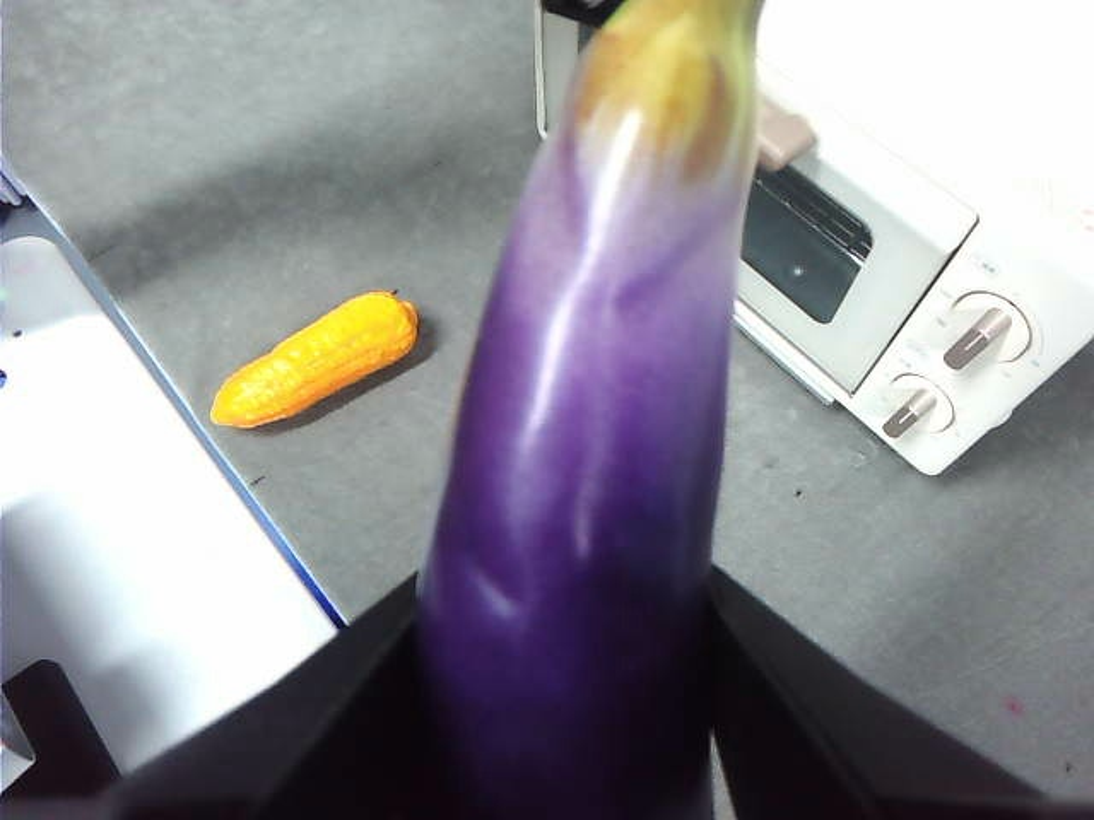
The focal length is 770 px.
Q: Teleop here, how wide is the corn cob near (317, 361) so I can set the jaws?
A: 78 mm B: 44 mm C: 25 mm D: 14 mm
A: B
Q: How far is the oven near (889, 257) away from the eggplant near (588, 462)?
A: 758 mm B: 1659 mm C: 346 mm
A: C
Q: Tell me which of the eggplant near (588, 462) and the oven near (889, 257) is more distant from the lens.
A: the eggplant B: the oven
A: B
